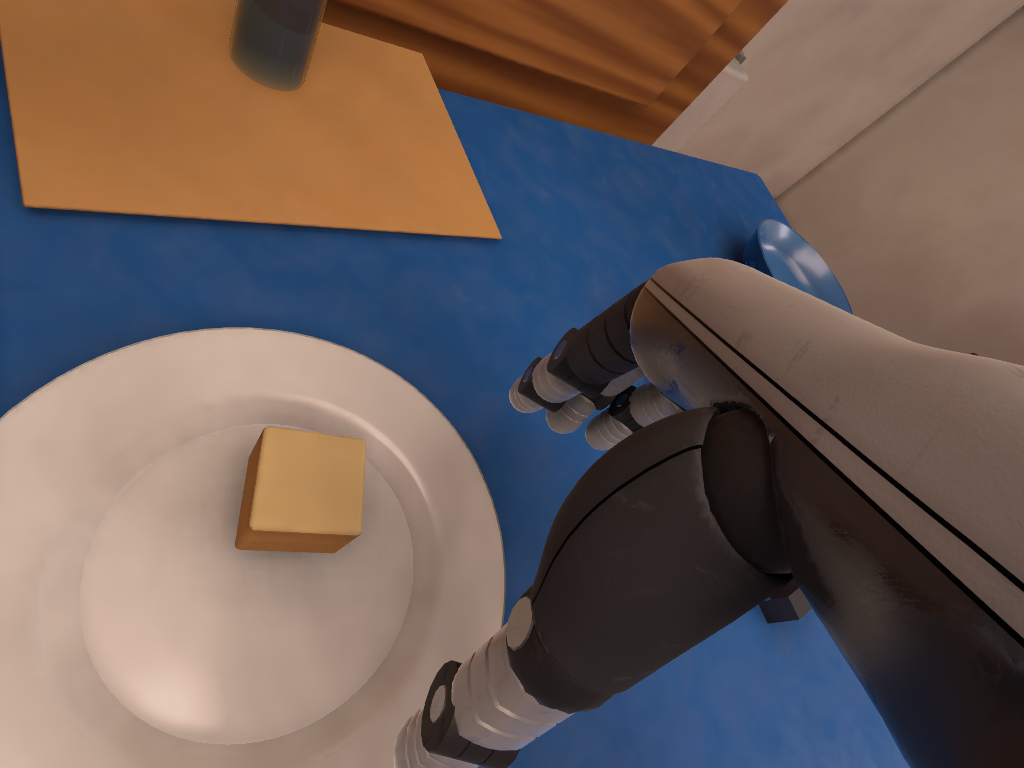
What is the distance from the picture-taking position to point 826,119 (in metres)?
2.774

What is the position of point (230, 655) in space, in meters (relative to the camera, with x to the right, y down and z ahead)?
(-0.139, 0.134, 0.266)

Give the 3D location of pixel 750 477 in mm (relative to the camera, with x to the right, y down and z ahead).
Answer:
(41, 16, 93)

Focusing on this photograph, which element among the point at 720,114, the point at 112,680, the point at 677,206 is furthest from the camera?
the point at 720,114

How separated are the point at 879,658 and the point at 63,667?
0.297 metres

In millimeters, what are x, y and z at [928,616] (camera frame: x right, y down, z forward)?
(50, 28, 65)

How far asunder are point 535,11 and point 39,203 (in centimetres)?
63.1

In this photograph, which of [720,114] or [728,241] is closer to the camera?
[728,241]

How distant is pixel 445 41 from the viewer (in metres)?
0.726

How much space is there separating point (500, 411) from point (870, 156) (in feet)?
11.563

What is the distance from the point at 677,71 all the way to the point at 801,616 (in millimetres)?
853

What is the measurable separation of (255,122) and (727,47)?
861 millimetres

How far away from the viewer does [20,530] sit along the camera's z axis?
0.236 m

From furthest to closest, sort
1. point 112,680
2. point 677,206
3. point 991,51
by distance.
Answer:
1. point 991,51
2. point 677,206
3. point 112,680

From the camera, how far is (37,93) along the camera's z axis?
0.338 m

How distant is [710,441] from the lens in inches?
4.03

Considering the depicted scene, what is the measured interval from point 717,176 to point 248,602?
0.940 m

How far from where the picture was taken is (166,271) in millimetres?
339

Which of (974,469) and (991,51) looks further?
(991,51)

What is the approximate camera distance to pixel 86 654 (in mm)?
237

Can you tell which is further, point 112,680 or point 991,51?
point 991,51

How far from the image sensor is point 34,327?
287 millimetres

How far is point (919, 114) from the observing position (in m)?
2.826
